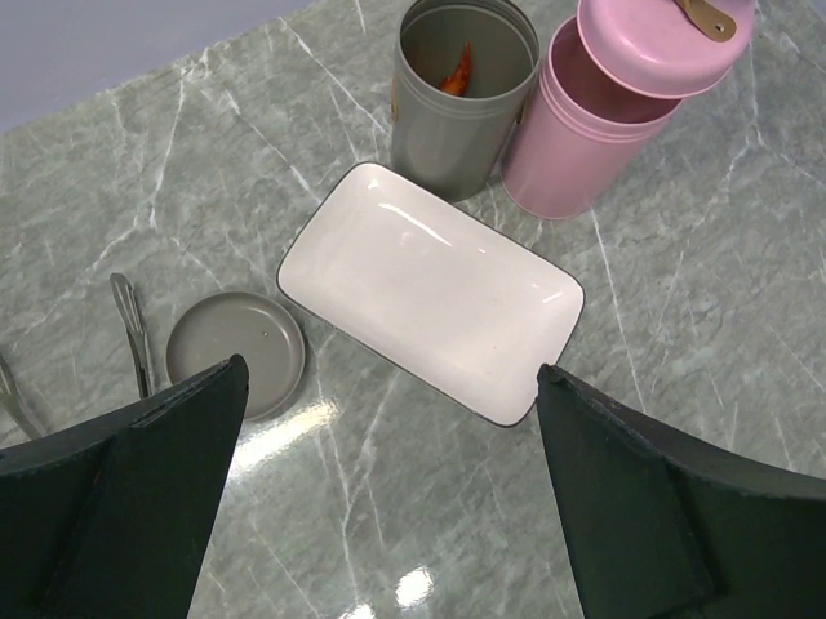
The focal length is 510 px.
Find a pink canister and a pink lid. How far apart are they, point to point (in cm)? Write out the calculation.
Pink canister: at (624, 61), depth: about 31.1 cm
Pink lid: at (643, 41), depth: about 30.2 cm
Offset across the image: about 1.1 cm
Depth offset = 31.1 - 30.2 = 0.9 cm
Distance = sqrt(offset across the image^2 + depth offset^2) = sqrt(1.1^2 + 0.9^2) = 1.4 cm
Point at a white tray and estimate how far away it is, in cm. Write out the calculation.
Pixel: (403, 271)
Opposite edges: (311, 219), (553, 362)
Size in pixels = sqrt((553 - 311)^2 + (362 - 219)^2) = 281 px
Real size: about 25.0 cm
Depth = focal length * real size / size in pixels = 510 * 25.0 / 281 = 45.4 cm
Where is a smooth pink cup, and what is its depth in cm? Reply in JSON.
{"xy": [586, 125], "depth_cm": 36.7}
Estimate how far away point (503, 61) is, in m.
0.416
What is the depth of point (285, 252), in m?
0.477
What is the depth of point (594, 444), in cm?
10.3
